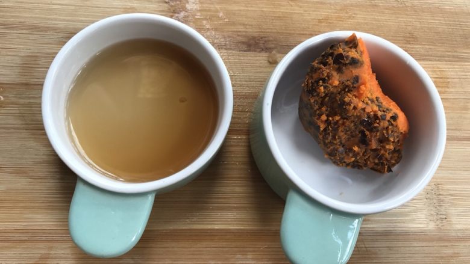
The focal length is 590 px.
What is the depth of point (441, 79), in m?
0.378
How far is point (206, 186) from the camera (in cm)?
35.1
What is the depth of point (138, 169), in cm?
33.4
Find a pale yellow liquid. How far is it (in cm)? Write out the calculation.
Position in the image: (141, 110)
Endpoints: (70, 132), (214, 88)
Size in the image = √((214 - 70)² + (132 - 88)²) = 151 px
Actual size ≈ 8.7 cm
Depth = focal length · actual size / size in the image = 590 · 8.7 / 151 = 34.0 cm
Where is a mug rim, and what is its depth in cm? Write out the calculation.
Position in the image: (147, 184)
Endpoints: (43, 121), (232, 96)
Size in the image = √((232 - 43)² + (121 - 96)²) = 191 px
Actual size ≈ 9.9 cm
Depth = focal length · actual size / size in the image = 590 · 9.9 / 191 = 30.6 cm
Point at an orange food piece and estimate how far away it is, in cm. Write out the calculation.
Position in the image: (352, 109)
Endpoints: (324, 52), (382, 172)
Size in the image = √((382 - 324)² + (172 - 52)²) = 133 px
Actual size ≈ 7.3 cm
Depth = focal length · actual size / size in the image = 590 · 7.3 / 133 = 32.4 cm
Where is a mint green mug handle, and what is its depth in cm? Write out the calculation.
Position in the image: (107, 219)
Endpoints: (68, 221), (147, 217)
Size in the image = √((147 - 68)² + (221 - 217)²) = 79 px
Actual size ≈ 4.0 cm
Depth = focal length · actual size / size in the image = 590 · 4.0 / 79 = 29.9 cm
